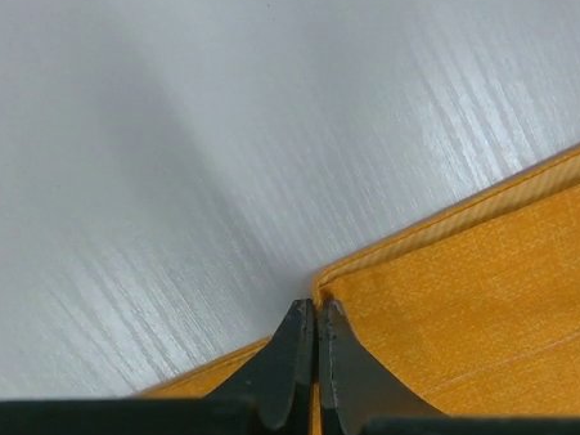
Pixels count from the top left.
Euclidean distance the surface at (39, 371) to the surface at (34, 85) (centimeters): 8
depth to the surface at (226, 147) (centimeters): 13
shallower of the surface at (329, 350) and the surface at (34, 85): surface at (329, 350)
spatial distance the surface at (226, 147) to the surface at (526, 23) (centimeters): 8
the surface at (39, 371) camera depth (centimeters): 15
